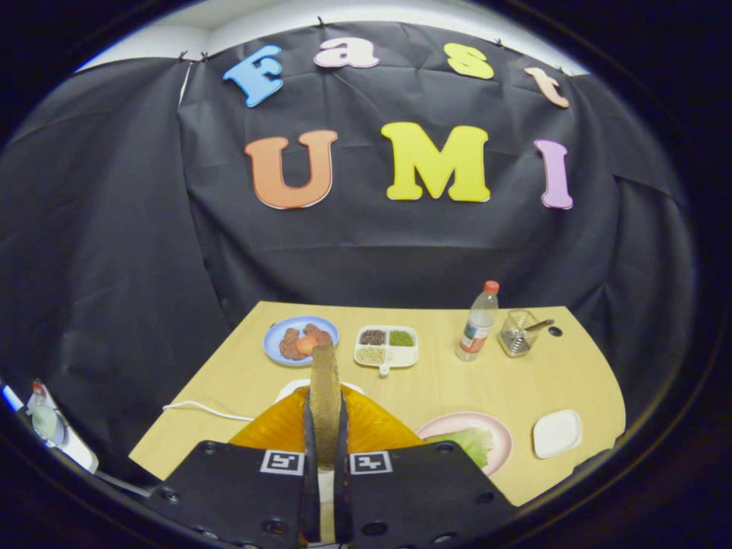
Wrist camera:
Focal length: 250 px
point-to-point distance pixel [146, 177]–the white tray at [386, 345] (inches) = 37.0
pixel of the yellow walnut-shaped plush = not visible
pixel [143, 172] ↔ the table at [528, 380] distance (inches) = 51.0
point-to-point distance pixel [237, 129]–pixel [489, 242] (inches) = 40.5
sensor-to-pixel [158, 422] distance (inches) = 10.9
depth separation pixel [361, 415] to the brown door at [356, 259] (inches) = no brown door visible
